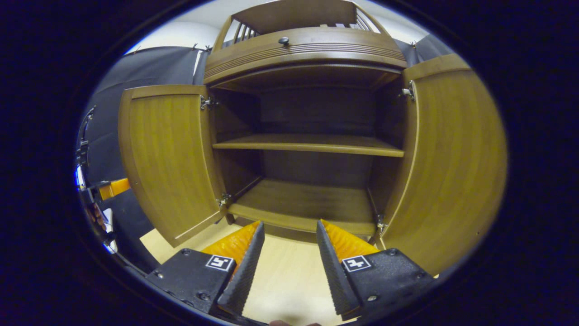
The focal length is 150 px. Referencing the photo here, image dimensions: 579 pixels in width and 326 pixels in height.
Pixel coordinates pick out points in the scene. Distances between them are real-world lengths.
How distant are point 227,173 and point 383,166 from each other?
52.1 centimetres

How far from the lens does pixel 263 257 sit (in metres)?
0.36

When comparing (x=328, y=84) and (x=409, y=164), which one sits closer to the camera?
(x=409, y=164)

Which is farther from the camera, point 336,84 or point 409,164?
point 336,84

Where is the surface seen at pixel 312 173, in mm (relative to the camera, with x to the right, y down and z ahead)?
(102, 34, 652)

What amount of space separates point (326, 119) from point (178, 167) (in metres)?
0.53

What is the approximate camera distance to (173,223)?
27.1cm

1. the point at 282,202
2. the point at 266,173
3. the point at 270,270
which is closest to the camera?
the point at 270,270

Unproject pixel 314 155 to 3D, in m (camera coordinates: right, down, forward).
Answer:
(0.102, -0.054, 0.615)

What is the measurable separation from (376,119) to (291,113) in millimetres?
341

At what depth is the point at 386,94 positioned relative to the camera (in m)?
0.31

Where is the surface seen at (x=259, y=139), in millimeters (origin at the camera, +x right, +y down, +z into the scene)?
(-89, -89, 409)

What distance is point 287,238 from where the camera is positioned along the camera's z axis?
0.45 meters

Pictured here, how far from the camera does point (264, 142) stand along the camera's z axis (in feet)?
1.18

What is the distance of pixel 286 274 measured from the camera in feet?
1.02

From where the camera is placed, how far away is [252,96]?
524 mm

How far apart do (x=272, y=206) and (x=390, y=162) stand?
0.42m

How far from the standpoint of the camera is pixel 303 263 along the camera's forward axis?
1.131 feet

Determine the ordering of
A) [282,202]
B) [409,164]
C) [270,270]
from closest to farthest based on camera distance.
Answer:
[409,164], [270,270], [282,202]

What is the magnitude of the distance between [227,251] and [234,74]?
0.40m

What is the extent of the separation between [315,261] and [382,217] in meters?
0.25

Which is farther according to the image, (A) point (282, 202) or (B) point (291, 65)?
(A) point (282, 202)

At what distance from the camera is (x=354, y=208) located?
47.4 centimetres
